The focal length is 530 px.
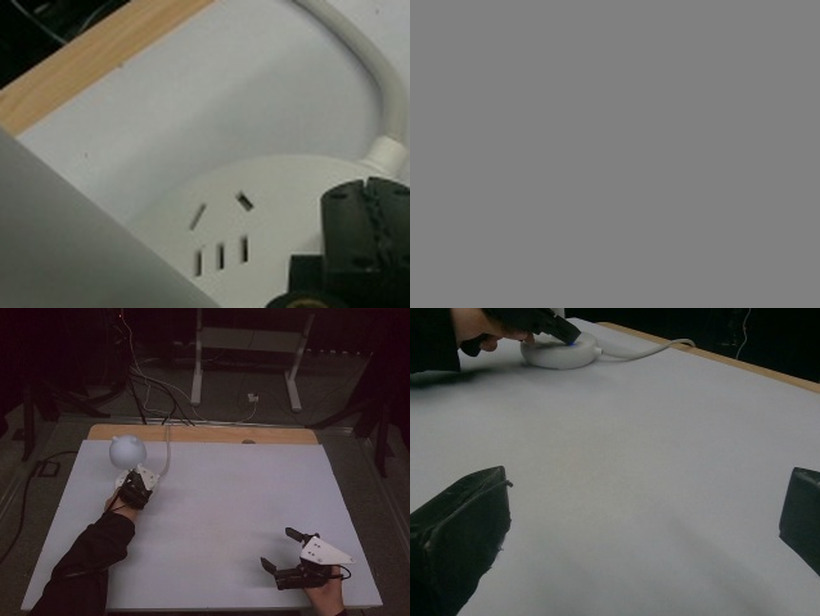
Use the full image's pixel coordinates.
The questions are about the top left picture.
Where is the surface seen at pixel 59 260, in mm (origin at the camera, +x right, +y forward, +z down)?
(-19, 73, 14)

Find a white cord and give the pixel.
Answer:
(335,27)

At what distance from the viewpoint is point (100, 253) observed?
0.256 feet

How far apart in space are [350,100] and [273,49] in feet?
0.17

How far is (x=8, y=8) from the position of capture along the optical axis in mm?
1701

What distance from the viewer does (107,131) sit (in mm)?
235

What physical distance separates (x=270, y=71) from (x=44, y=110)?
129 millimetres

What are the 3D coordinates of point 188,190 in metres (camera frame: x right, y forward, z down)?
(-0.004, 0.148, 0.010)

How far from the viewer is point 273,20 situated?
0.23m

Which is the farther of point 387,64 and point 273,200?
point 387,64

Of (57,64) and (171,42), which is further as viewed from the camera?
(57,64)

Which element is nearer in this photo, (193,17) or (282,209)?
(282,209)

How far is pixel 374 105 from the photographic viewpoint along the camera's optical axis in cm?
16.9

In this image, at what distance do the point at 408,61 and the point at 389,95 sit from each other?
1.7cm

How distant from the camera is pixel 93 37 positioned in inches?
13.31

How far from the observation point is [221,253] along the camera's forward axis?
127mm

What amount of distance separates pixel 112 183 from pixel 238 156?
55 mm

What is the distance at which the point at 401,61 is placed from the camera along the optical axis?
0.17 metres
